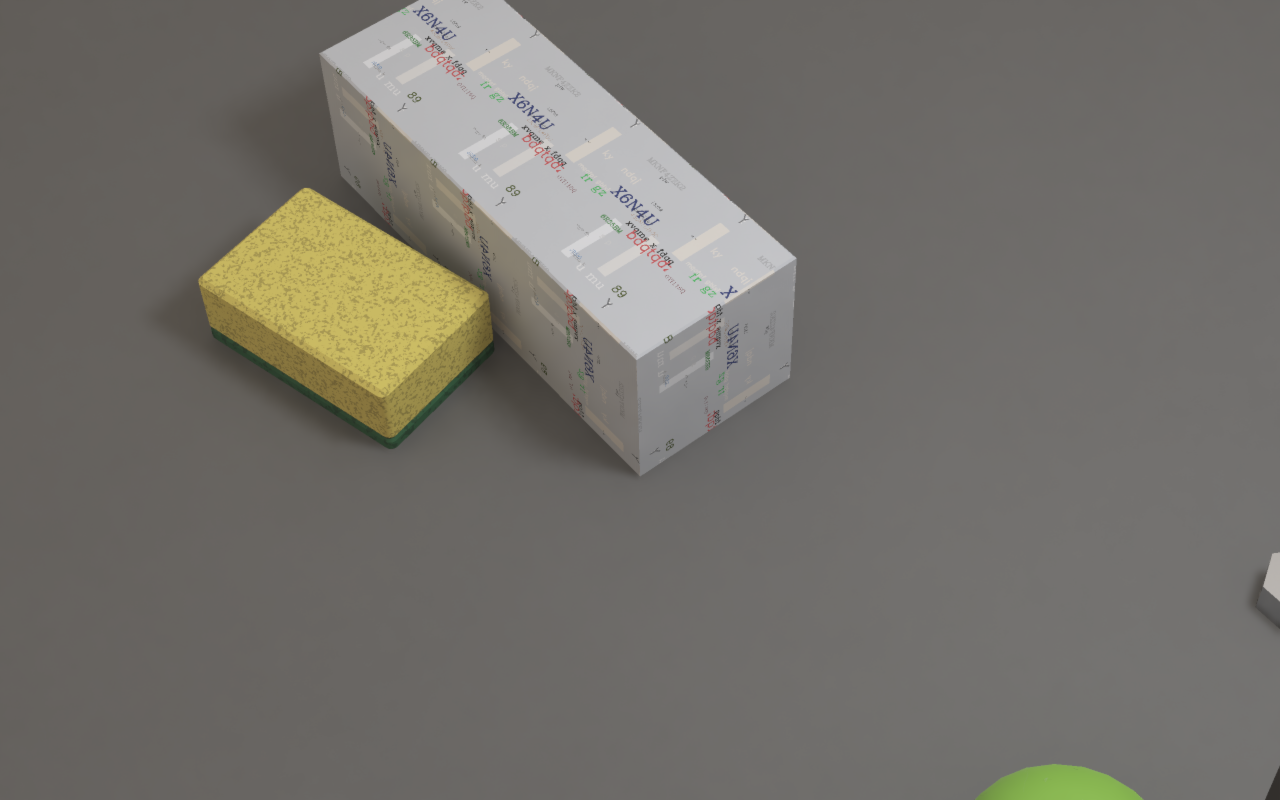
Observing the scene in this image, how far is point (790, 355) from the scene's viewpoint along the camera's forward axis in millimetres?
836

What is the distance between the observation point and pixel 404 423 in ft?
2.709

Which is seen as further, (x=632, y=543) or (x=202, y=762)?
(x=632, y=543)

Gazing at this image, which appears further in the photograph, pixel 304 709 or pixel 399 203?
pixel 399 203

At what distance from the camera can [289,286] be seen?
83.5 cm

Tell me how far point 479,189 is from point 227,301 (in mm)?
105

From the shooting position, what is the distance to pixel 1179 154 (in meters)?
0.916

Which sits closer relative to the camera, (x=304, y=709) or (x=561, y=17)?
(x=304, y=709)

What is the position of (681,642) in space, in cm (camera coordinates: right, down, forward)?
(1.4, 8.5, 77.7)

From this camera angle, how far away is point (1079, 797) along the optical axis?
2.187 ft

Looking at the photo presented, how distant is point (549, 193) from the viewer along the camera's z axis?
0.813 metres

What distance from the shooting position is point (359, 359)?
81.3 centimetres

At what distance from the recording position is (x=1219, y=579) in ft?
2.589

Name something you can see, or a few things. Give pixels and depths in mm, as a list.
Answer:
- sponge (348, 316): 826 mm

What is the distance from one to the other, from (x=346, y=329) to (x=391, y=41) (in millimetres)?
121

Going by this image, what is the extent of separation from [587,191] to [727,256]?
60 millimetres

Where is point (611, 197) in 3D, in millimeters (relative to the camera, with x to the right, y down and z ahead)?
(-10, -74, 811)

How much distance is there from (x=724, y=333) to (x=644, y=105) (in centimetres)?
17.8
